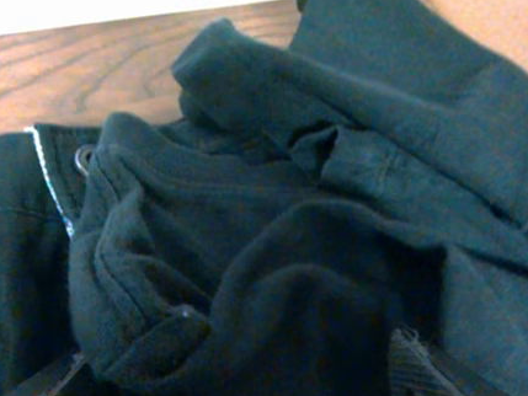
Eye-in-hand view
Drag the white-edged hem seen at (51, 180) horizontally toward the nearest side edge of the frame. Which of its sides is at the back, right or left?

Right

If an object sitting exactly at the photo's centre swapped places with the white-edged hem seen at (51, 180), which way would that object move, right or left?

Left

